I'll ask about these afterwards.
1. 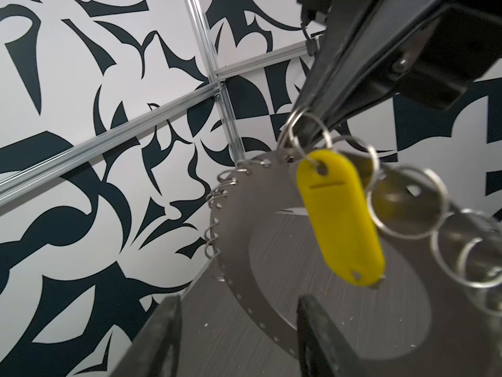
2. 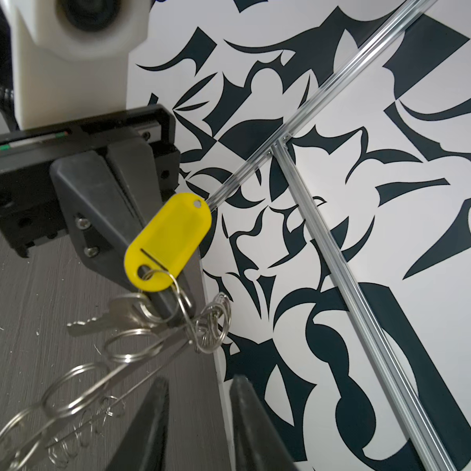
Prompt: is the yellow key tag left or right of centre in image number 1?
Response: right

